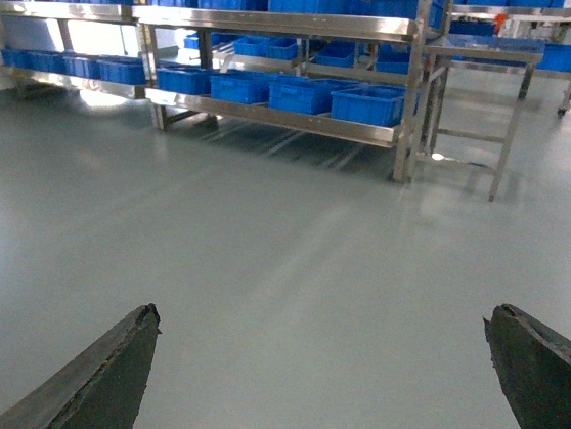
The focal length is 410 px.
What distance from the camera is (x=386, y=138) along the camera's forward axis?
2261 millimetres

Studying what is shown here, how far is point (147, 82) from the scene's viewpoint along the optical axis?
310.3 centimetres

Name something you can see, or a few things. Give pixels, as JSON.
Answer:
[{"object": "bottom shelf", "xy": [287, 118]}]

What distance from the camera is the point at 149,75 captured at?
3073 millimetres

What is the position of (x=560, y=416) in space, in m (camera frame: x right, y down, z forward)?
(0.052, 0.038, 0.077)

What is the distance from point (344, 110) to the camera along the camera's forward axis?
2.334m

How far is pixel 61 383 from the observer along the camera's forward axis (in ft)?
0.234

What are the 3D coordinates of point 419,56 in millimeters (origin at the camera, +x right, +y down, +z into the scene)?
(680, -805, 2114)

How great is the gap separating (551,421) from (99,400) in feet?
0.281

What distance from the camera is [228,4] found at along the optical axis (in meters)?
2.404

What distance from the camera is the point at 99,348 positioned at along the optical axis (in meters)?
0.081

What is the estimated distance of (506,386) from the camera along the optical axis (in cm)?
9.2

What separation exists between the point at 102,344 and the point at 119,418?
15mm
